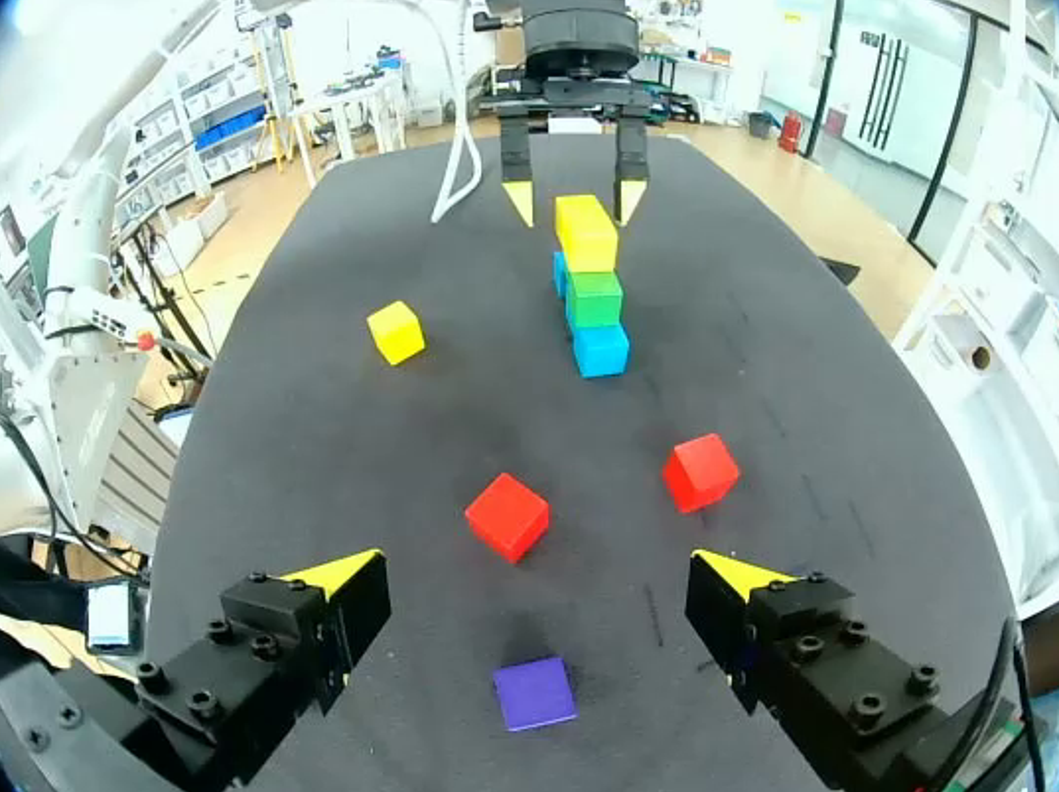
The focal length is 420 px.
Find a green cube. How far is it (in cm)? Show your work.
Location: (594, 292)
Opposite edges: (594, 272), (594, 326)
Span in pixels = 326 − 272 = 54 px
True span ≈ 3.6 cm
Depth = focal length × true span ÷ span in pixels = 420 × 3.6 ÷ 54 = 28.0 cm
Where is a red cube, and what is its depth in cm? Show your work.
Location: (507, 515)
Opposite edges: (485, 541), (534, 492)
Span in pixels = √((534 − 485)² + (541 − 492)²) = 69 px
True span ≈ 3.4 cm
Depth = focal length × true span ÷ span in pixels = 420 × 3.4 ÷ 69 = 20.7 cm
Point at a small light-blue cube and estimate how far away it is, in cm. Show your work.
Location: (604, 347)
Opposite edges: (574, 353), (629, 350)
Span in pixels = √((629 − 574)² + (353 − 350)²) = 55 px
True span ≈ 3.7 cm
Depth = focal length × true span ÷ span in pixels = 420 × 3.7 ÷ 55 = 28.3 cm
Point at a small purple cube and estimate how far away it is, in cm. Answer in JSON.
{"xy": [533, 690], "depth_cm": 14.7}
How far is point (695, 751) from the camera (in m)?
0.148
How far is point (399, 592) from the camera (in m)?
0.199
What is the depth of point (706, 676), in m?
0.173
